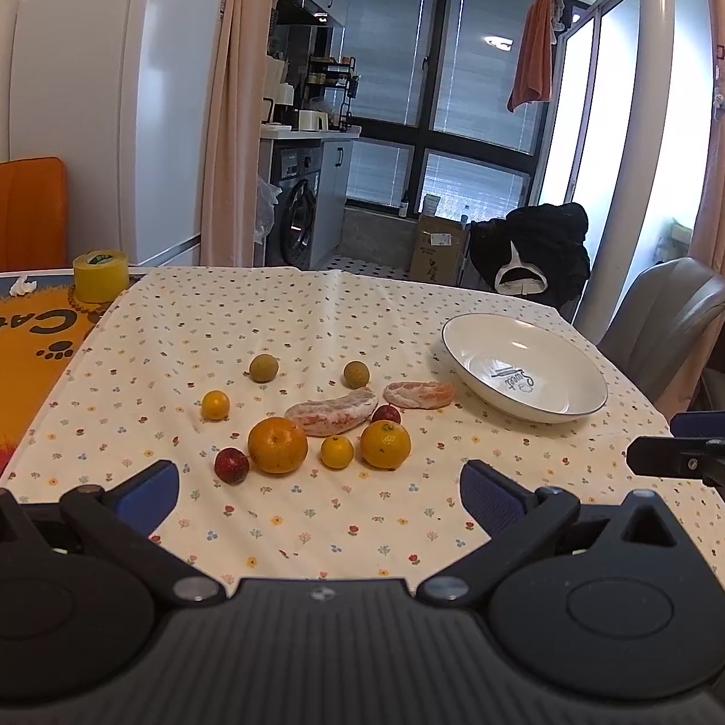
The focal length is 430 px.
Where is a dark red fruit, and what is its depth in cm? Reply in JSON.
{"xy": [231, 465], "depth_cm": 28.9}
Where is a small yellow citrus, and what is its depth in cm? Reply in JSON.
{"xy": [337, 451], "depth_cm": 31.6}
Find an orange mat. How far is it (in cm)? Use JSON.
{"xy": [11, 345], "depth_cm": 40.5}
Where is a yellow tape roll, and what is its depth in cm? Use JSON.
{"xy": [101, 276], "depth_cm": 49.8}
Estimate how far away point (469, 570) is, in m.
0.063
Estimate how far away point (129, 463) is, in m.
0.295
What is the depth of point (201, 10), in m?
0.850
